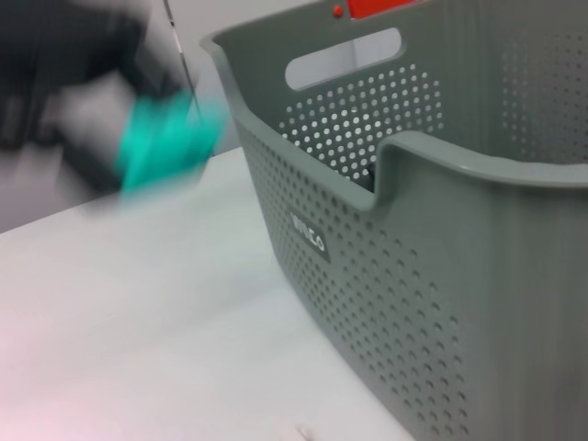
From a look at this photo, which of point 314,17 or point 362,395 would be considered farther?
point 314,17

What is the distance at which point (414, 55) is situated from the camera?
1.611 feet

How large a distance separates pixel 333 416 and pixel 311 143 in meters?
0.24

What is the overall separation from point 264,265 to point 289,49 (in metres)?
0.18

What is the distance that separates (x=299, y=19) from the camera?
44.4cm

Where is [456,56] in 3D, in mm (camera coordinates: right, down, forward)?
(138, -147, 494)

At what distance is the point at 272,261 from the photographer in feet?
1.62

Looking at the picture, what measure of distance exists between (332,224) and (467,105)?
29.3cm

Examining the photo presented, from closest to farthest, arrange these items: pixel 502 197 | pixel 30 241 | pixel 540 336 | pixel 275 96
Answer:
pixel 502 197 < pixel 540 336 < pixel 275 96 < pixel 30 241

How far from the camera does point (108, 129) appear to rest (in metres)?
0.77

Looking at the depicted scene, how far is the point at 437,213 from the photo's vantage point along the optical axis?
0.616 ft

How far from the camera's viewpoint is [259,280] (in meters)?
0.47

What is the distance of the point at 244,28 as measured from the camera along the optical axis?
1.387 feet

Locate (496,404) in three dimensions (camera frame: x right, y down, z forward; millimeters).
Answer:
(74, 68, 211)

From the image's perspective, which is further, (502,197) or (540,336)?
(540,336)

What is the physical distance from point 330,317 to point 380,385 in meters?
0.05

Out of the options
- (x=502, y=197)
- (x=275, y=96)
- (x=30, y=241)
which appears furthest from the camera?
(x=30, y=241)

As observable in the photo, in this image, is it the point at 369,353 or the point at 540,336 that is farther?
the point at 369,353

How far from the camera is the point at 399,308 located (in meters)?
0.25

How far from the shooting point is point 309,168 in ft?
0.87

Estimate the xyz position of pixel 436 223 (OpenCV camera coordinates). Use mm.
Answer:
(47, 0, 191)

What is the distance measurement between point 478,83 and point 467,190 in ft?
1.21

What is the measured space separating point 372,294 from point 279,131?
0.24m
